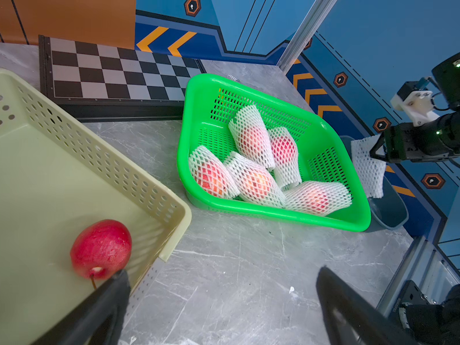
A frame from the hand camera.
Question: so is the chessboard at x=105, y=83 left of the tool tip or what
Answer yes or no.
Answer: yes

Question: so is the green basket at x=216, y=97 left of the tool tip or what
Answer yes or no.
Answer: yes

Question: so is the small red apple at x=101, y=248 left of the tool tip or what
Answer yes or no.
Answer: yes

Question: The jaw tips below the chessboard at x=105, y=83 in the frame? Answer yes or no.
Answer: yes

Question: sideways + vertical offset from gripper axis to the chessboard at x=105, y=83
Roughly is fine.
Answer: 212 millimeters left; 61 millimeters up

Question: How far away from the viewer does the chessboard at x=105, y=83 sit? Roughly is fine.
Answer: ~344 millimeters

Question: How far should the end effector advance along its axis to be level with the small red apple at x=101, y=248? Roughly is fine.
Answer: ~84 millimeters

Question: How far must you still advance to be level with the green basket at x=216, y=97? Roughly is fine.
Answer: ~364 millimeters

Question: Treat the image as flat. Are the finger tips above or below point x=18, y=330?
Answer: above

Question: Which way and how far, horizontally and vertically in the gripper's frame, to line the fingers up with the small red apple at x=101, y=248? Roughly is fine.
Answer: 130 millimeters left; 74 millimeters down

